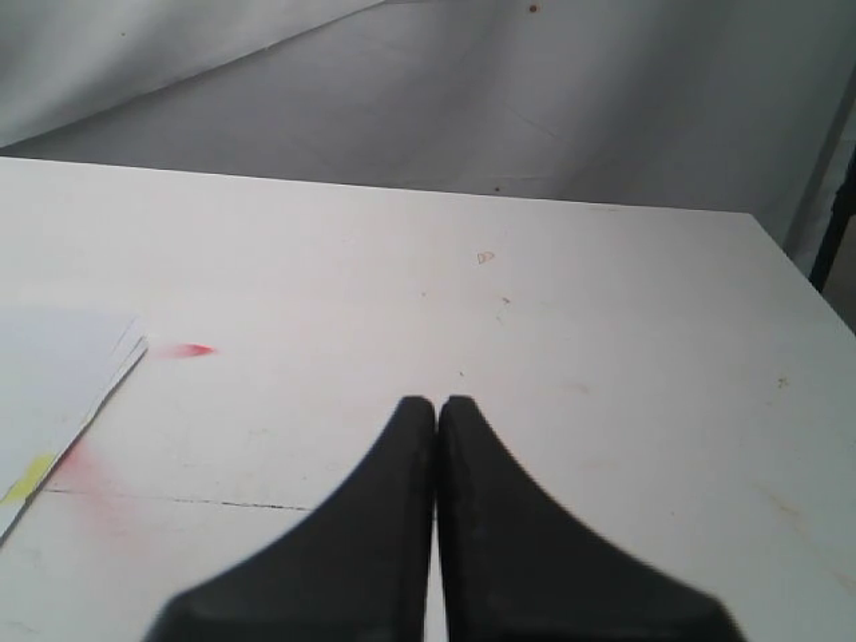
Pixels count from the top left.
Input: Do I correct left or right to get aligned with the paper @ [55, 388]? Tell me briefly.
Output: For alignment with the paper @ [55, 388], the direction of travel is left.
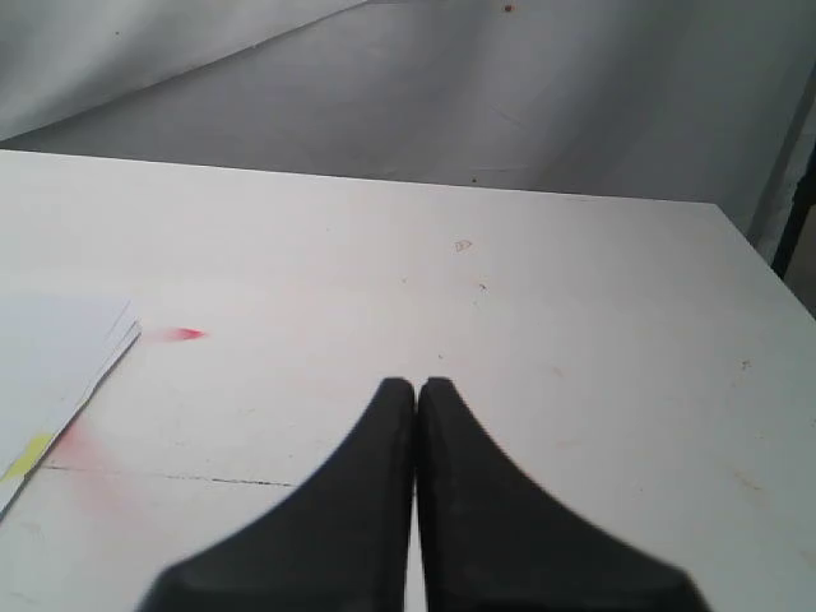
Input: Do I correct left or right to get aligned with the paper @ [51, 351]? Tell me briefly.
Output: For alignment with the paper @ [51, 351], the direction of travel is left.
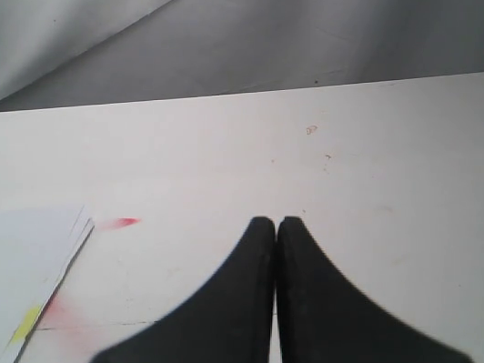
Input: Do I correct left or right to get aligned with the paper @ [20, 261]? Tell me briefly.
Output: For alignment with the paper @ [20, 261], the direction of travel is left.
